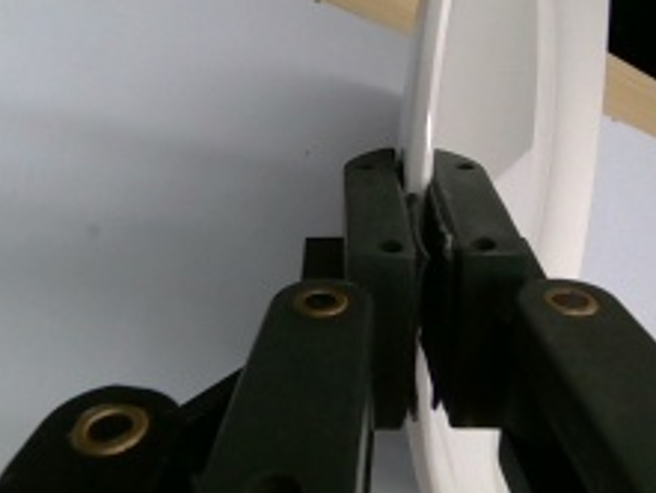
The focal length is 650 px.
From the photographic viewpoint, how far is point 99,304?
15.1 cm

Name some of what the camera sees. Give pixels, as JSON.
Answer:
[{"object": "plate", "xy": [515, 57]}]

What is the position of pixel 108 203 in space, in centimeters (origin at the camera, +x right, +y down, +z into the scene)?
(-5.4, -1.1, 16.1)

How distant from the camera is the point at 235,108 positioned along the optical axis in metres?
0.20

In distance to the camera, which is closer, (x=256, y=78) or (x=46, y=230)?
(x=46, y=230)

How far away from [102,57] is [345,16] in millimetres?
106

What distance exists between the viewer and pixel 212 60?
0.650 ft

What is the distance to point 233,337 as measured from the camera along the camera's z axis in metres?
0.17

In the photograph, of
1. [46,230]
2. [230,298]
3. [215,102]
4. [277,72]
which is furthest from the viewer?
[277,72]

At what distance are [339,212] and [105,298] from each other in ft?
0.26

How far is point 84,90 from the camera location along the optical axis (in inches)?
6.65

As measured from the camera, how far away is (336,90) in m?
0.23

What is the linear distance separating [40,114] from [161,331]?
6.1 centimetres

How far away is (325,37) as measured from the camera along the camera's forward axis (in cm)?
23.4

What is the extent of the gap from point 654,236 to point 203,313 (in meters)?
0.27

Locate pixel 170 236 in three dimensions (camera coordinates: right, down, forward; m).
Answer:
(-0.040, -0.003, 0.168)

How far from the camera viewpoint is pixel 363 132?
228 mm

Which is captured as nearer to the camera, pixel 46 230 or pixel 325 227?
pixel 46 230
